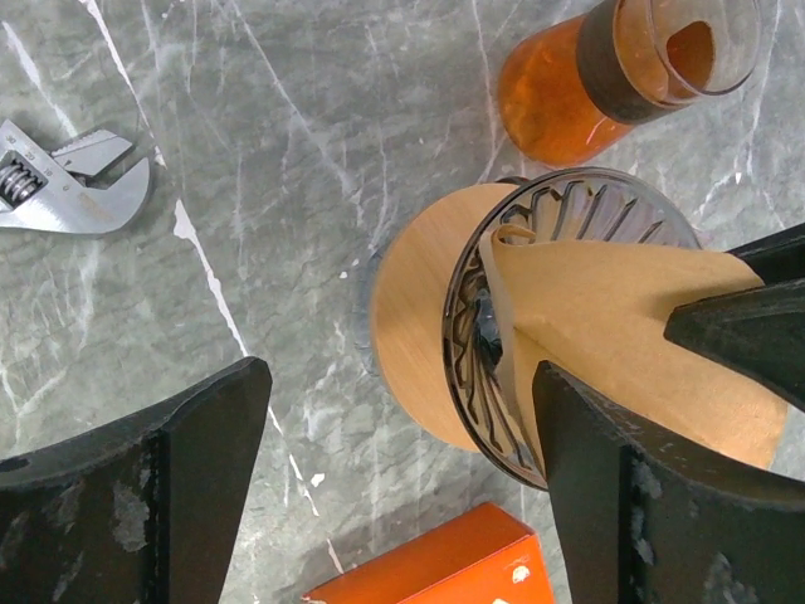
the wrench located at (15, 195) camera range:
255 mm
the wrench located at (15, 195) horizontal side vs hand:
left
the filter located at (632, 340) ahead of fingertips along the tool axis:
11 mm
gripper lateral delta to the filter located at (632, 340):
right 67 mm
